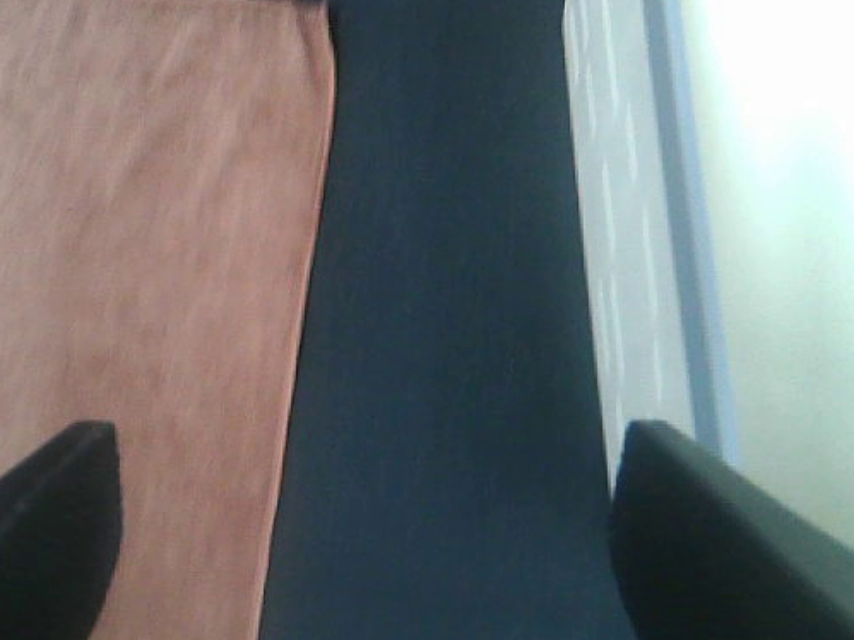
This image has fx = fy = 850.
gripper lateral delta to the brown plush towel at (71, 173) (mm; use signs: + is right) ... -122
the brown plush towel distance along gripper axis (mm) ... 262
